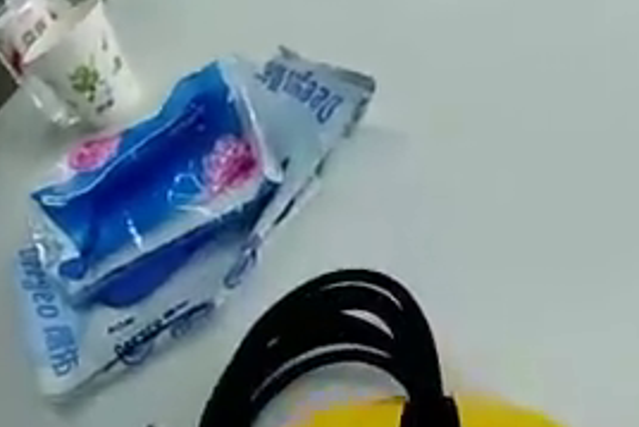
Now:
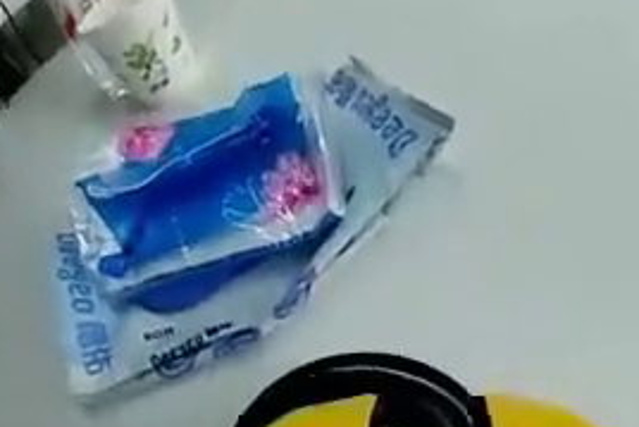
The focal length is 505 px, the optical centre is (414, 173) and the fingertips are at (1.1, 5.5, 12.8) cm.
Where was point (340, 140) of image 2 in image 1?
[273, 118]
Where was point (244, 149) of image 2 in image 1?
[183, 136]
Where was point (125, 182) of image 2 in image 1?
[76, 187]
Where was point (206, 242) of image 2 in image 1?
[156, 229]
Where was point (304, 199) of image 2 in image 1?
[242, 174]
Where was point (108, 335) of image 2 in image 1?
[74, 336]
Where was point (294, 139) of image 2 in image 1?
[228, 121]
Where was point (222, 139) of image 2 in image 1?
[162, 131]
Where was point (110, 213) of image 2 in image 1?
[66, 220]
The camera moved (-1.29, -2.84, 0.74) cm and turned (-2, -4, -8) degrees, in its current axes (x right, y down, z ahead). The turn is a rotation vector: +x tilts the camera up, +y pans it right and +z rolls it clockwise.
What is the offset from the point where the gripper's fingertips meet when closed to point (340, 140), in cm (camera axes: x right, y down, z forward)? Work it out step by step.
Match in image 1: (273, 118)
Lens distortion: small
Corrected for the turn = (273, 118) rotated by (2, 4, 8) degrees = (320, 85)
Parallax in y = 85 - 140 = -55 px
Pixels from centre = 85 - 173 = -88 px
Depth = (focal length * move down - pixels from centre * move ahead) / parallax = (505 * (-2.84) - (-88) * 0.74) / (-55) = (-1434.2 - (-65.12)) / (-55) = -1369.08 / (-55) = 24.9 cm
Right of the camera = (x - centre x) * depth / focal length = (340 - 414) * 24.9 / 505 = -3.6 cm
Down from the camera = (y - centre y) * depth / focal length = (140 - 173) * 24.9 / 505 = -1.6 cm
From the fingertips = (right, down, depth) - fingertips = (-3.6, -1.6, 24.9) - (1.1, 5.5, 12.8) = (-4.7, -7.1, 12.1) cm
Between the fingers? no
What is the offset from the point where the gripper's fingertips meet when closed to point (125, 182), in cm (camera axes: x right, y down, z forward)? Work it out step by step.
Match in image 1: (76, 187)
Lens distortion: too large to triangulate
Estimated depth: about 22.0 cm
Right of the camera: about -14.3 cm
Down from the camera: about 0.5 cm
From the fingertips = (right, down, depth) - fingertips = (-14.3, 0.5, 22.0) - (1.1, 5.5, 12.8) = (-15.4, -5.0, 9.2) cm
Between the fingers? no
